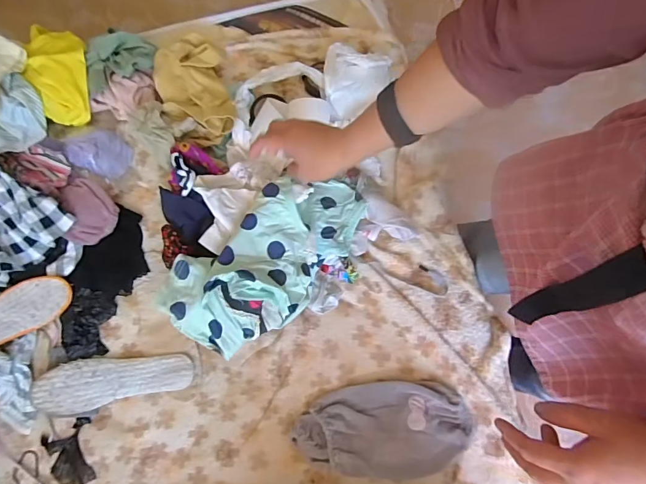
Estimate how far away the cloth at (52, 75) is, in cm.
73.7
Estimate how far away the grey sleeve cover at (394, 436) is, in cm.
64.9
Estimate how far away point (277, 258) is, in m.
0.580
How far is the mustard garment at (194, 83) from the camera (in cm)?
70.5
